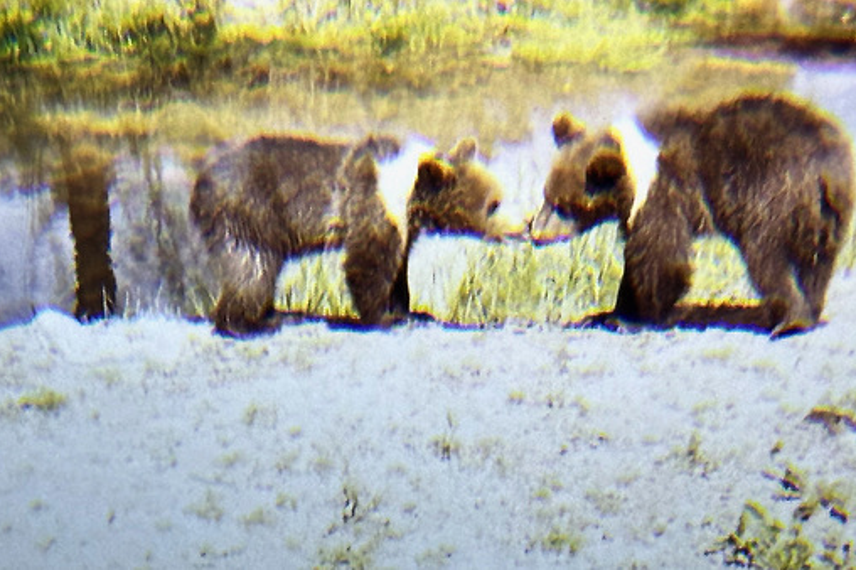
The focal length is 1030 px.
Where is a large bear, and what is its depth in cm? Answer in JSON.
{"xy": [711, 193], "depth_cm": 377.8}
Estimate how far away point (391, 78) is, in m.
3.572
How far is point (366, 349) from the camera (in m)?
3.803
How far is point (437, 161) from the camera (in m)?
3.744
